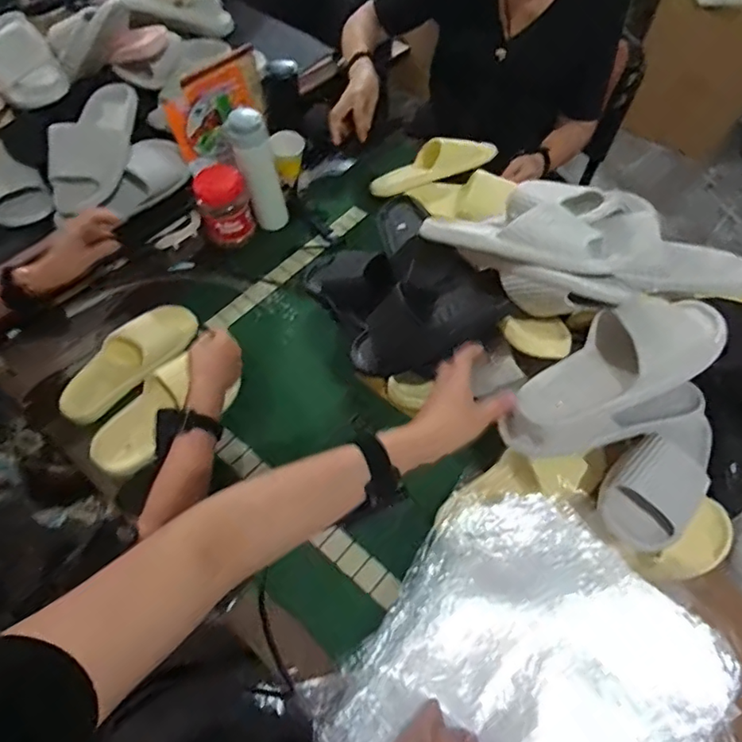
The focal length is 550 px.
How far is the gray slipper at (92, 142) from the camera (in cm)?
96.3
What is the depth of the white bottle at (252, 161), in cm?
102.1
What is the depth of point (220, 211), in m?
1.003
